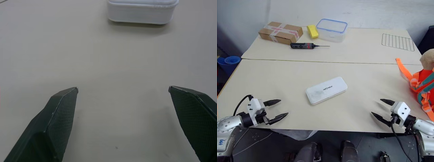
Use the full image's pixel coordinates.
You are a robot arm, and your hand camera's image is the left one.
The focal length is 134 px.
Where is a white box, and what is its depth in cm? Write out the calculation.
Position in the image: (142, 11)
Edges: (107, 12), (173, 12)
Apparent size = 173 − 107 = 66 px
True size ≈ 7.5 cm
Distance from the camera = focal length × true size / apparent size = 134 × 7.5 / 66 = 15.2 cm
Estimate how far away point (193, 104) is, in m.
0.072
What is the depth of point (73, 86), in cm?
12.2
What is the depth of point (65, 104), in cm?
7.4
